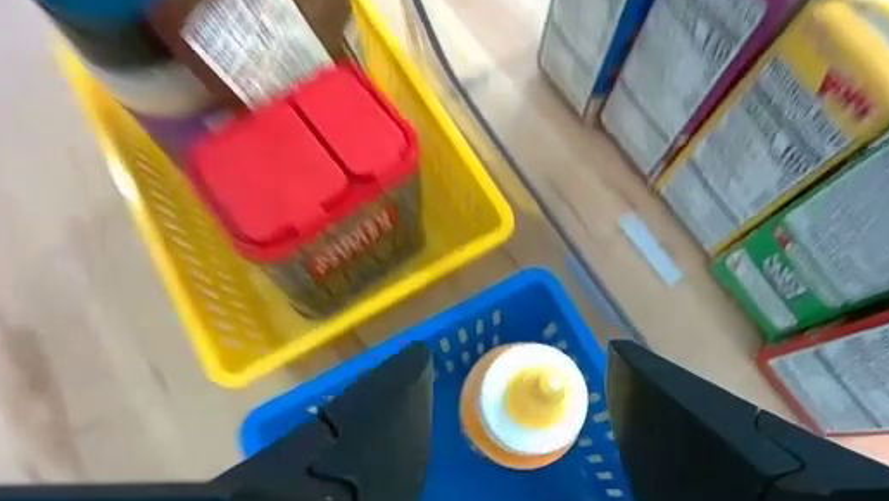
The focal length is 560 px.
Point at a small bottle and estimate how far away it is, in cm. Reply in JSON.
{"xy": [525, 393], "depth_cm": 13.3}
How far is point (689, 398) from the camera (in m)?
0.08
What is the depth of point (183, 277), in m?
0.19
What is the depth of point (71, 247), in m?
0.24
